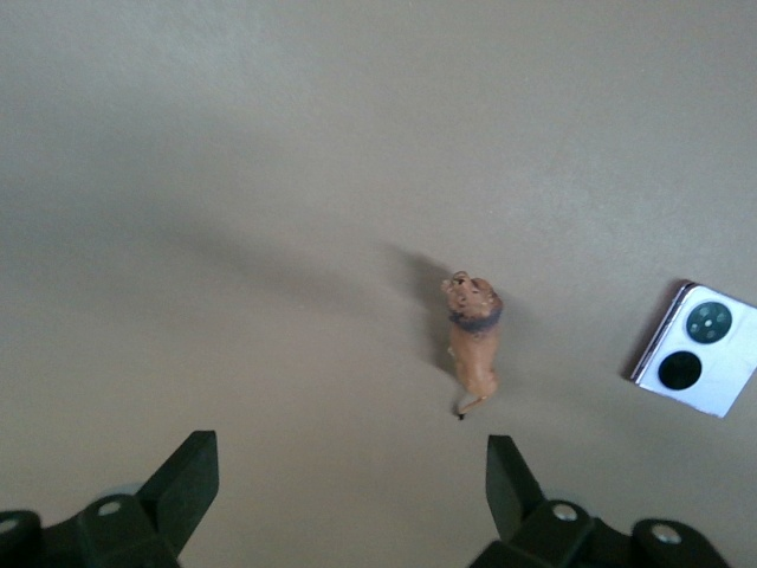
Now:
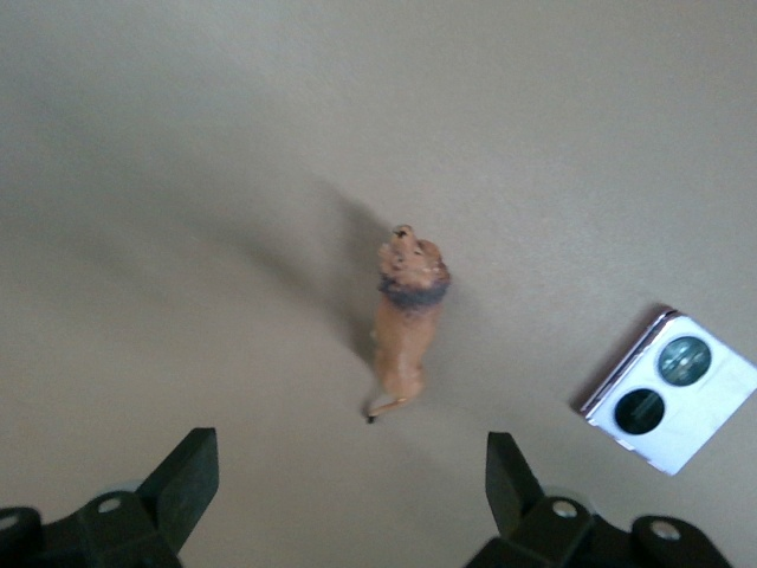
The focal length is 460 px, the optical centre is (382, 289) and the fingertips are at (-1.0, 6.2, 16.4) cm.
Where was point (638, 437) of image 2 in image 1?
[683, 391]
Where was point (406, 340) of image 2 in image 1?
[478, 353]
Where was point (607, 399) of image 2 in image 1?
[650, 365]
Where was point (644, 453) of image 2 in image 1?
[692, 404]
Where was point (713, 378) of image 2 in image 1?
[737, 331]
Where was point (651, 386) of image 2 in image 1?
[684, 348]
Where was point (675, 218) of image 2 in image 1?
[676, 209]
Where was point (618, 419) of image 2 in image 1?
[662, 380]
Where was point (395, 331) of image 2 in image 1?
[469, 348]
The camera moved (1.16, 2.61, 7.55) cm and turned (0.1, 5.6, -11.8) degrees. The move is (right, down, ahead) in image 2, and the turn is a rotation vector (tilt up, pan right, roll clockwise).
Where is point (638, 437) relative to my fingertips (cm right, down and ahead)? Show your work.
Match in image 1: (683, 391)
Lens distortion: small
Without the rotation = (683, 391) rotated by (-0.1, -5.6, 11.8) degrees = (598, 438)
Disparity in x = 598 - 638 = -40 px
Pixels from centre = 598 - 382 = 216 px
Depth = (focal length · move right - pixels from centre · move ahead) / disparity = (460 · 1.16 - 216 · 7.55) / (-40) = (533.6 - 1630.8) / (-40) = -1097.2 / (-40) = 27.4 cm
Right of the camera ≈ 15.4 cm
Down from the camera ≈ 9.0 cm
Offset = (right, down, depth) - fingertips = (15.4, 9.0, 27.4) - (-1.0, 6.2, 16.4) = (16.4, 2.8, 11.0) cm
Between the fingers? no
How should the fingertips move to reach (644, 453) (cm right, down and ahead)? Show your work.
Match in image 1: (692, 404)
Lens distortion: small
Without the rotation = (692, 404) rotated by (-0.1, -5.6, 11.8) degrees = (603, 452)
Disparity in x = 603 - 644 = -41 px
Pixels from centre = 603 - 382 = 221 px
Depth = (focal length · move right - pixels from centre · move ahead) / disparity = (460 · 1.16 - 221 · 7.55) / (-41) = (533.6 - 1668.55) / (-41) = -1134.95 / (-41) = 27.7 cm
Right of the camera ≈ 15.9 cm
Down from the camera ≈ 10.1 cm
Offset = (right, down, depth) - fingertips = (15.9, 10.1, 27.7) - (-1.0, 6.2, 16.4) = (16.9, 3.9, 11.3) cm
Between the fingers? no
